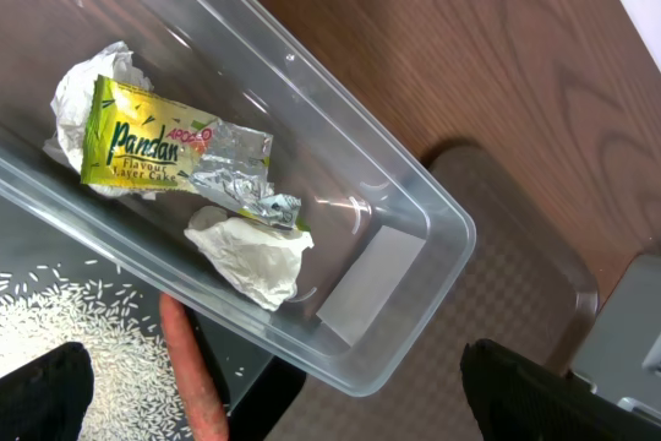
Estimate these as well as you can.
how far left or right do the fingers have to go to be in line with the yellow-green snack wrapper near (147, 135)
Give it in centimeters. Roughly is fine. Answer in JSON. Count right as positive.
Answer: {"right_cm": -7}
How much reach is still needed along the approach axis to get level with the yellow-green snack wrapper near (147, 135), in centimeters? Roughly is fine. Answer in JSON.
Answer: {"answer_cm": 15}
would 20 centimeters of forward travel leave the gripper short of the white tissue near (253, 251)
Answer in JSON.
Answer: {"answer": false}
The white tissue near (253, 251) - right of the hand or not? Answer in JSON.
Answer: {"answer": false}
